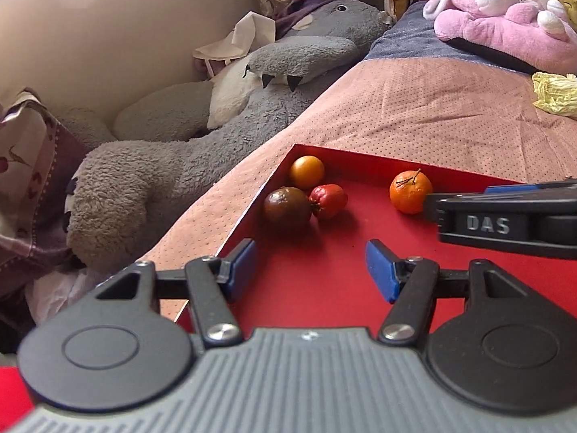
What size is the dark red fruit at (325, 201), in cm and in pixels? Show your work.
Physical span: about 3.2 cm
Opposite edges: (311, 205), (347, 195)
Apparent span = sqrt((347 - 311)^2 + (205 - 195)^2) = 37 px
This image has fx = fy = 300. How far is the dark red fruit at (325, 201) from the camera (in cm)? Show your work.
Distance from the camera = focal length * physical span / apparent span = 300 * 3.2 / 37 = 25.9 cm
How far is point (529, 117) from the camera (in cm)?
37.6
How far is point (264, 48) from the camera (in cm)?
85.0
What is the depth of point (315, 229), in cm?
25.9
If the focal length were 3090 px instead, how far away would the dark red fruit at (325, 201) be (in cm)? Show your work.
Distance from the camera = focal length * physical span / apparent span = 3090 * 3.2 / 37 = 267.2 cm
